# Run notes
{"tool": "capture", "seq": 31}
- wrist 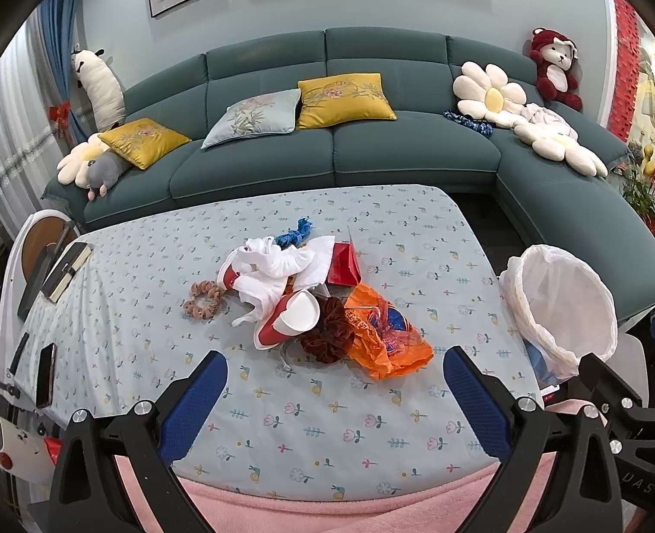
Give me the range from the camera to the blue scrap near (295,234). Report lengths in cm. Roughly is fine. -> Somewhere near 48 cm.
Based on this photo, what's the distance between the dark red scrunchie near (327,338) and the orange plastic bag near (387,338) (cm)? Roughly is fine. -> Straight line: 8 cm.
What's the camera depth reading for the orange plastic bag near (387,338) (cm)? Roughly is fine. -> Roughly 33 cm from the viewpoint.
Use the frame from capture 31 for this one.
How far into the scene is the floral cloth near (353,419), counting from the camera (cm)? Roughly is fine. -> It's 27 cm away.
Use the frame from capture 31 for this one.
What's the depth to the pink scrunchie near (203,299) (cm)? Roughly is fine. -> Maybe 42 cm.
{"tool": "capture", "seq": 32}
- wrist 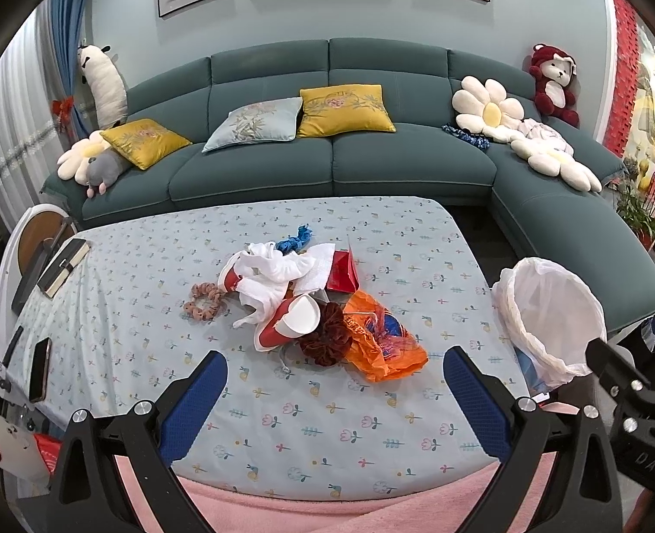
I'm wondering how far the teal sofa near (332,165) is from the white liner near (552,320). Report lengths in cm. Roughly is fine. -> About 88 cm apart.
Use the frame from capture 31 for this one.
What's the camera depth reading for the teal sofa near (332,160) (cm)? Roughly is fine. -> About 93 cm from the camera.
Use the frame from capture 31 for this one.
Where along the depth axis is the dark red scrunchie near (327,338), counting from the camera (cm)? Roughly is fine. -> 32 cm, roughly.
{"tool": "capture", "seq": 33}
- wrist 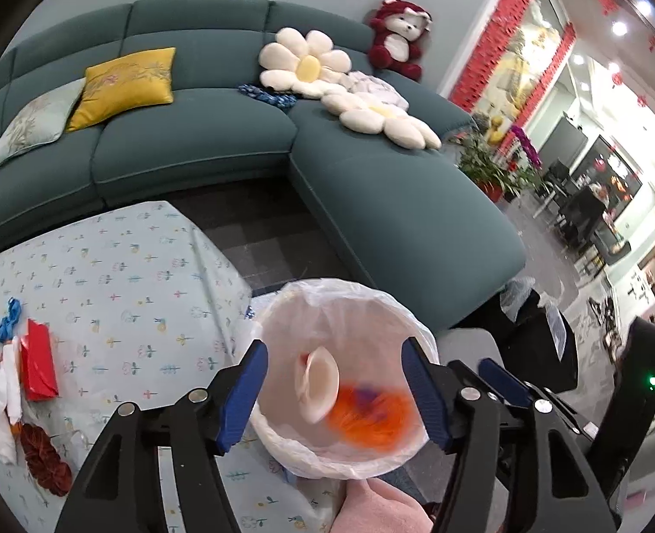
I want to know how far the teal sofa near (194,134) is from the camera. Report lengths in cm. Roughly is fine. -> 67 cm.
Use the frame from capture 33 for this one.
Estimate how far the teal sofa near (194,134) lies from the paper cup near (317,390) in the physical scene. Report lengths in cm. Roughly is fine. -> Somewhere around 77 cm.
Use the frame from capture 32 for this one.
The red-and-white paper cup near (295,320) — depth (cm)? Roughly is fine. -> About 30 cm from the camera.
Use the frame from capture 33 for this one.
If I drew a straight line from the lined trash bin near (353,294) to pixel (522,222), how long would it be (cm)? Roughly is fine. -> About 304 cm, straight-line.
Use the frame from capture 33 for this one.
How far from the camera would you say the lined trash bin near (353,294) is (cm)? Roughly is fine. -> It's 35 cm away.
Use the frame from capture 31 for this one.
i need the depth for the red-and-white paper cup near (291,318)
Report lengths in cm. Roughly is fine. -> It's 28 cm away.
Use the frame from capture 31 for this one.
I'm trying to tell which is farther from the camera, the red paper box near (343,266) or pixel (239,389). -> It would be the red paper box near (343,266).
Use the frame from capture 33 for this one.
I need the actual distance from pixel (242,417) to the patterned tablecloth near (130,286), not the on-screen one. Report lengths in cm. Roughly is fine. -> roughly 31 cm
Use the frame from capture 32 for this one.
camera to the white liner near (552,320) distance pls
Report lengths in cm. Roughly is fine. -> Approximately 43 cm.
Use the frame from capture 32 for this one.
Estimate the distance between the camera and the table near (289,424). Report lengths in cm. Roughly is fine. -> It's roughly 28 cm from the lens.
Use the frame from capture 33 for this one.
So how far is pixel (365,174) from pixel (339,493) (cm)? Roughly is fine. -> They're about 72 cm apart.
